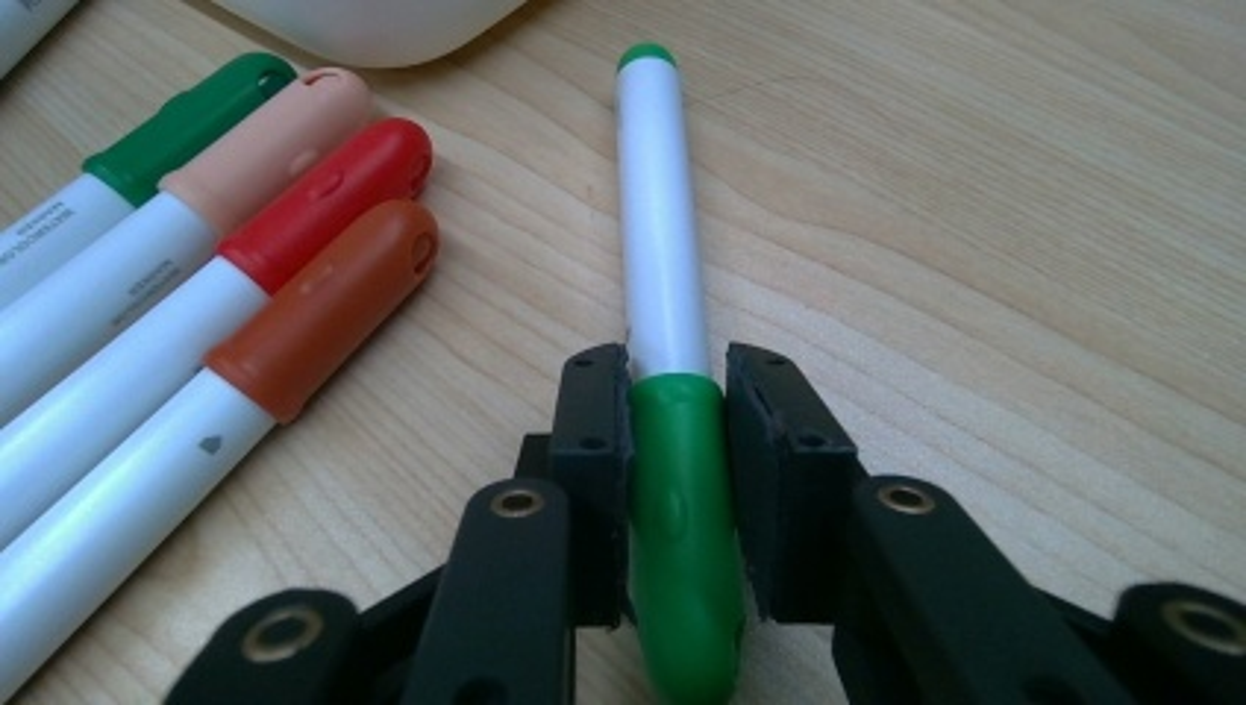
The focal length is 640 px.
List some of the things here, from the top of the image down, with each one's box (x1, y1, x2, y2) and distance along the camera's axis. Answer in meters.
1. white plastic object: [617, 56, 711, 382], 0.113 m
2. pink capped white marker: [0, 68, 373, 423], 0.113 m
3. red capped white marker: [0, 118, 432, 549], 0.101 m
4. white plastic object: [0, 173, 135, 308], 0.118 m
5. white plastic object: [0, 194, 217, 423], 0.114 m
6. white plastic object: [0, 256, 267, 549], 0.099 m
7. white plastic object: [0, 370, 276, 702], 0.092 m

